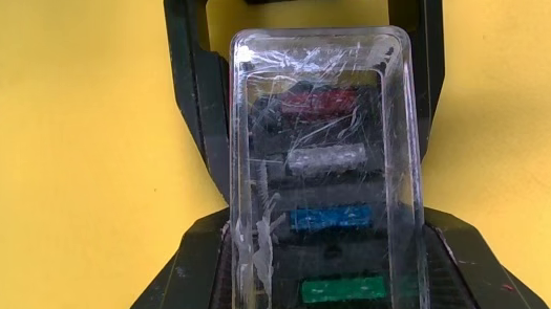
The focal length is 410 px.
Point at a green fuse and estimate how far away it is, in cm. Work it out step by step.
Pixel: (361, 288)
Edge pixels: (301, 292), (384, 287)
Apparent span = sqrt((384 - 301)^2 + (292 - 287)^2) = 83 px
Actual span ≈ 1.8 cm
Depth = focal length * actual span / apparent span = 410 * 1.8 / 83 = 8.9 cm
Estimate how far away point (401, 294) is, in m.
0.09
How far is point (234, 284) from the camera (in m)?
0.08
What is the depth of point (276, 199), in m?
0.09
